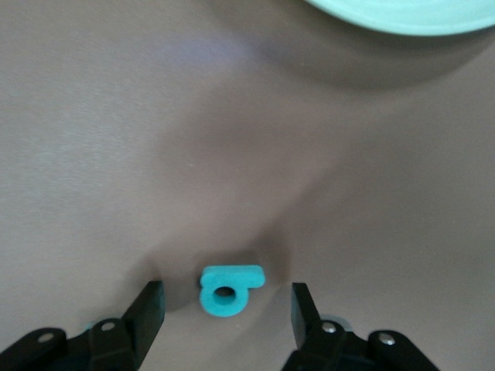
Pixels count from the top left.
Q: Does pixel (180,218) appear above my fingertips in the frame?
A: Yes
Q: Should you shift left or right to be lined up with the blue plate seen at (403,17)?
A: Right
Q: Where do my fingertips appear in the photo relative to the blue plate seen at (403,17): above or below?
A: Below
